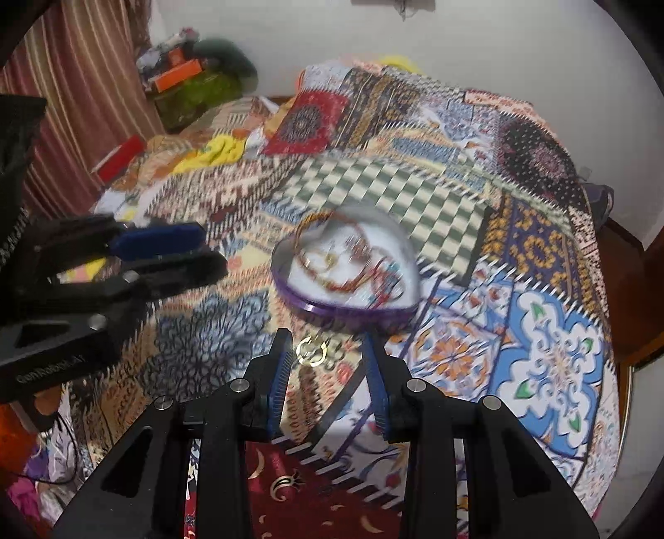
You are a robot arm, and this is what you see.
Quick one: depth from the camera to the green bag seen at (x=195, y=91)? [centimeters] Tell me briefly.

Roughly 108.7 centimeters.

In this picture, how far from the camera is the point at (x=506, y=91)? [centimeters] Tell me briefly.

About 77.5 centimeters from the camera.

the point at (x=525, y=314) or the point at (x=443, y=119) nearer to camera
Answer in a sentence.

The point at (x=525, y=314) is closer.

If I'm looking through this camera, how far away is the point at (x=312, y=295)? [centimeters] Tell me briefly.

About 15.5 centimeters.

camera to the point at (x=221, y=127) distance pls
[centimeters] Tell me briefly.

Approximately 87.6 centimeters.

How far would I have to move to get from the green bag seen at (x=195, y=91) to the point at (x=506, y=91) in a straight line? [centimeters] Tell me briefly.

Best guess: 170.2 centimeters.

